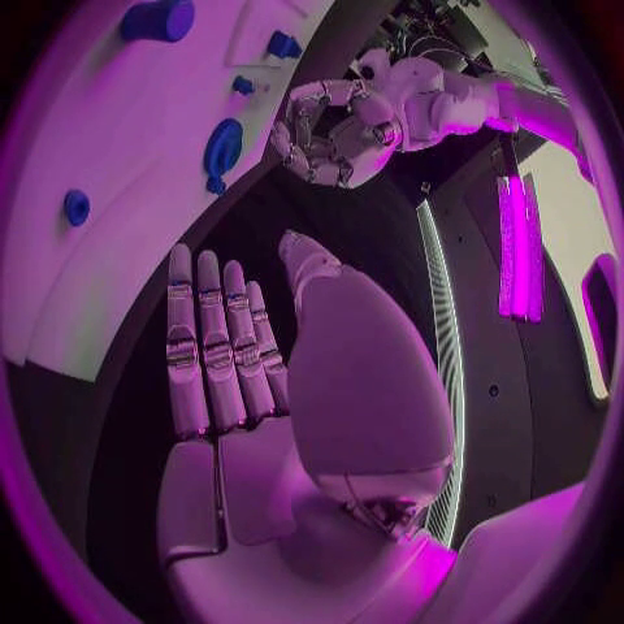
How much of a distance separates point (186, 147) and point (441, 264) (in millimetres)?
2733

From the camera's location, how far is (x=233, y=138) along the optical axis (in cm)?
14.8

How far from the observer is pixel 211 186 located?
0.579ft

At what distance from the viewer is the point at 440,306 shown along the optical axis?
183.1 cm

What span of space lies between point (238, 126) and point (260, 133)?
0.317 feet

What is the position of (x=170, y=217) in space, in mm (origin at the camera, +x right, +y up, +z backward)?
(-145, 80, -142)

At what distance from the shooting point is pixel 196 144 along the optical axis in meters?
0.118

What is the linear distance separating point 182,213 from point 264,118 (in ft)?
0.556

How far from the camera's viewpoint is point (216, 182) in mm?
177

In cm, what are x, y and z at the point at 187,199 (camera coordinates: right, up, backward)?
(-13.5, 10.2, -15.5)

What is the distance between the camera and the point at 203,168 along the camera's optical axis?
0.493 ft

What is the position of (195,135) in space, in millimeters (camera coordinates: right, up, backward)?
(-102, 128, -109)

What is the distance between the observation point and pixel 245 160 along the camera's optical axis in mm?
235

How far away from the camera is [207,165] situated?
147 millimetres

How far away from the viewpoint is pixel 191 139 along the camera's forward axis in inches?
4.22

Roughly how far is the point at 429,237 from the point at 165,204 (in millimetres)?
3045
